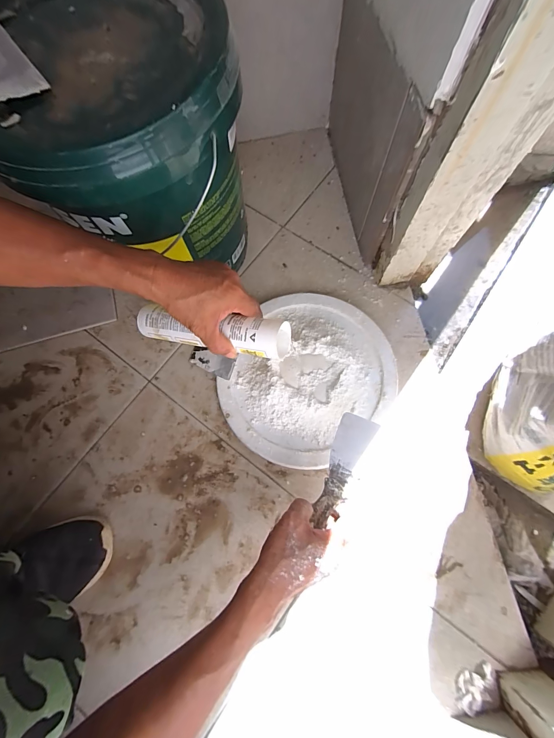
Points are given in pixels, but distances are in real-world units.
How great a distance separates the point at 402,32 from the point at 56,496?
818mm

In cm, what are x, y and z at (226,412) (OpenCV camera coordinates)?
(-8.5, 7.3, 51.7)

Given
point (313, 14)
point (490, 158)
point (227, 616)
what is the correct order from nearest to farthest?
1. point (227, 616)
2. point (490, 158)
3. point (313, 14)

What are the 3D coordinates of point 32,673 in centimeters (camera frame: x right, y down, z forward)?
(-12.9, 16.1, 16.2)

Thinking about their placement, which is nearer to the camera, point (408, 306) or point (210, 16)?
point (210, 16)

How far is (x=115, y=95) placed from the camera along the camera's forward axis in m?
0.30

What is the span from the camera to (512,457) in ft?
1.53

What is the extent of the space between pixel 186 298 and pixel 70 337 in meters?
0.40

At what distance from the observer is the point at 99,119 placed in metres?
0.29

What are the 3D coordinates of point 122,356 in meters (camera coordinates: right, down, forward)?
(-0.289, -0.022, 0.578)

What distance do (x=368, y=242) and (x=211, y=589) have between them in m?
0.64

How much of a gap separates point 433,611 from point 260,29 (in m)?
0.99

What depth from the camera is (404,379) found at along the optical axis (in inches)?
21.17

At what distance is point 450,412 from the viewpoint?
549 millimetres

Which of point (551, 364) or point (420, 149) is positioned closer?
point (420, 149)

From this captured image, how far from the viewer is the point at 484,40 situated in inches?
10.43

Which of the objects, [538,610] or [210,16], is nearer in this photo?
[210,16]

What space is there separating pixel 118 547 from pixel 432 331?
0.70 meters

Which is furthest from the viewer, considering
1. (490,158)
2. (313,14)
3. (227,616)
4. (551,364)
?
(313,14)

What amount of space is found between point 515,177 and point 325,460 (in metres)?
0.84

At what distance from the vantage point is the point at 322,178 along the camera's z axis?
2.207 ft

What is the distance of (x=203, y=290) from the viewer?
1.100 ft

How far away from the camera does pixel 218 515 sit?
49.4 centimetres
